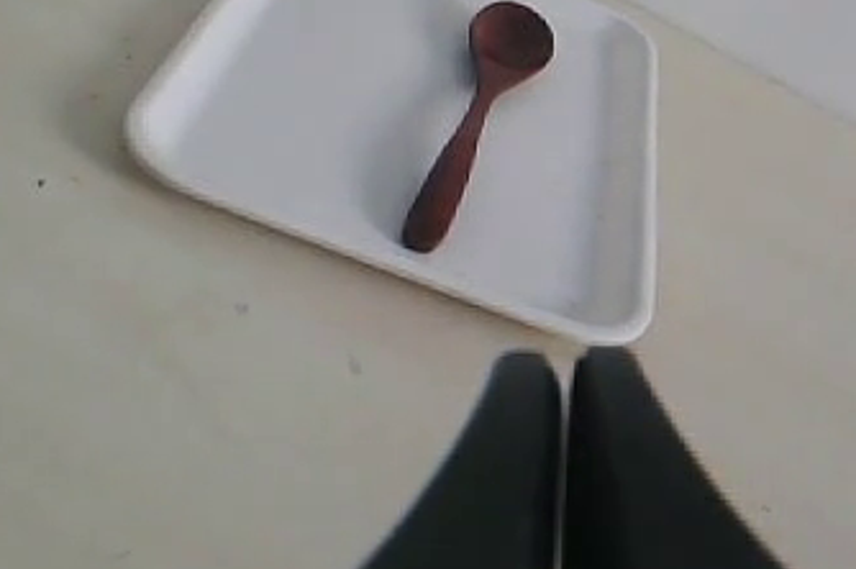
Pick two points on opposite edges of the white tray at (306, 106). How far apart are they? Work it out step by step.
Real size ≈ 19.5 cm
Edge pixels: (198, 21), (655, 196)
Size in the image = √((655 − 198)² + (196 − 21)²) = 489 px
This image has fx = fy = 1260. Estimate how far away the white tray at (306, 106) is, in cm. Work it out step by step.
Depth = focal length × real size ÷ size in the image = 1260 × 19.5 ÷ 489 = 50.2 cm
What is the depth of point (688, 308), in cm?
48.9
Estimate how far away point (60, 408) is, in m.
0.337
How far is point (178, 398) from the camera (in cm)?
35.5
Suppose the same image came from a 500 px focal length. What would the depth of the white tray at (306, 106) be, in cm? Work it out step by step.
Depth = focal length × real size ÷ size in the image = 500 × 19.5 ÷ 489 = 19.9 cm
